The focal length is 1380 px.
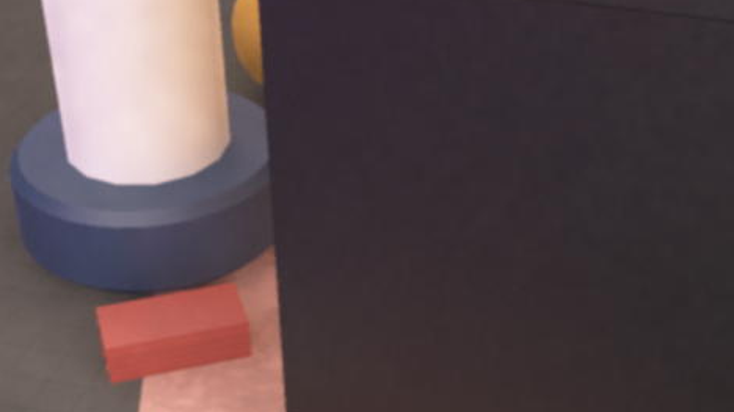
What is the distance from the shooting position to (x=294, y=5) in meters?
0.345

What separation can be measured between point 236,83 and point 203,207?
0.162 metres

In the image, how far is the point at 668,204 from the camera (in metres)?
0.339

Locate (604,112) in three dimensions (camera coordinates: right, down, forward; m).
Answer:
(0.057, -0.022, 0.332)

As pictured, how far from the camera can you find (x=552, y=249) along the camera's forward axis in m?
0.357

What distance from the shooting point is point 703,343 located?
1.171 feet

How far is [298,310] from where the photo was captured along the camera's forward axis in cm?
39.7

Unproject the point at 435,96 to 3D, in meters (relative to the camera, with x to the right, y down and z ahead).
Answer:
(0.017, -0.027, 0.345)

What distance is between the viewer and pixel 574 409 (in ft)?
1.254

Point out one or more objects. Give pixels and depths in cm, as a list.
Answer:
- block [173, 332]: 45.0 cm

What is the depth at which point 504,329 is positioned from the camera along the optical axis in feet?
1.233

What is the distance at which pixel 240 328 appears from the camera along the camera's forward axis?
45.5cm
